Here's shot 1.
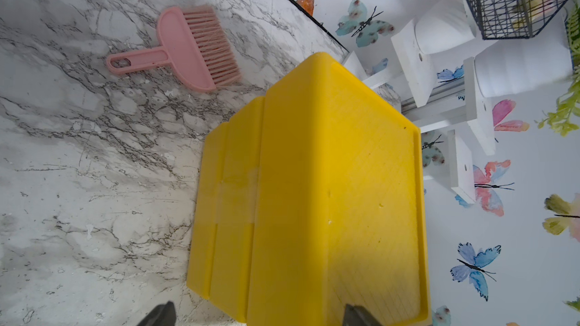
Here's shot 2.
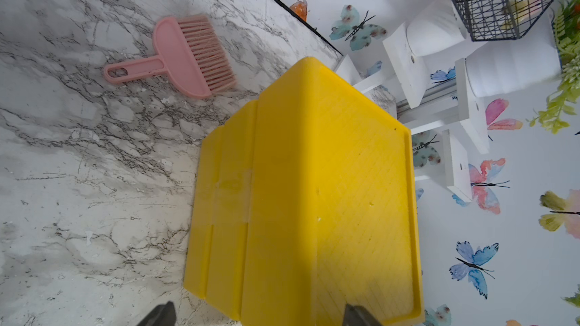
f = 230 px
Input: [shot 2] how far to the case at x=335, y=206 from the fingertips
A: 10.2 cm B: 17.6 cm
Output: A
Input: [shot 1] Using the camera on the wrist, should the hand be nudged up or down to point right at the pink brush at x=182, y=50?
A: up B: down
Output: A
